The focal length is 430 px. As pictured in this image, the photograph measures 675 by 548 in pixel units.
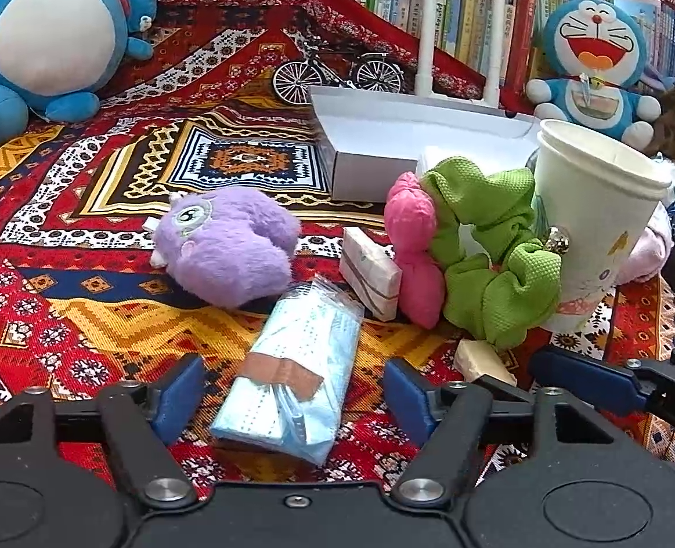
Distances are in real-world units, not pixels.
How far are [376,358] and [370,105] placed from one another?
364mm

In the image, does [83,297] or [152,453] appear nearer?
[152,453]

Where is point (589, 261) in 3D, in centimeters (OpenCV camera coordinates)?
(12.1, -0.5, 18.3)

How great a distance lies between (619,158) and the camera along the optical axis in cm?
20.0

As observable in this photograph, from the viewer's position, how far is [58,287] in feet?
0.609

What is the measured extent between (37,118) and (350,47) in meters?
0.411

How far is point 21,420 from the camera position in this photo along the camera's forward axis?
75 millimetres

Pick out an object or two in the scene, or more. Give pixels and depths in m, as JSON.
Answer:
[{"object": "mask packet", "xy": [294, 376], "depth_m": 0.144}, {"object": "patterned cloth", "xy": [79, 312], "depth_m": 0.173}]

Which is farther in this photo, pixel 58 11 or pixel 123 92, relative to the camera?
pixel 123 92

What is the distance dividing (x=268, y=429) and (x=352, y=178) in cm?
19.4

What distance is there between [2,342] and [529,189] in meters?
0.250

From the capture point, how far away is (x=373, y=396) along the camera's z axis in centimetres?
16.4

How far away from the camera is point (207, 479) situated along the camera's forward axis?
12.7 cm

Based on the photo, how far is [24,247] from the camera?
0.681ft

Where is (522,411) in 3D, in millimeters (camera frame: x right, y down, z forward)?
(44, 33, 93)

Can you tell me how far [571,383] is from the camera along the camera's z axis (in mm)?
162

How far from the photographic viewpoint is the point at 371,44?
53.2 centimetres

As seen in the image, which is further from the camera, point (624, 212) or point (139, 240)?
point (139, 240)
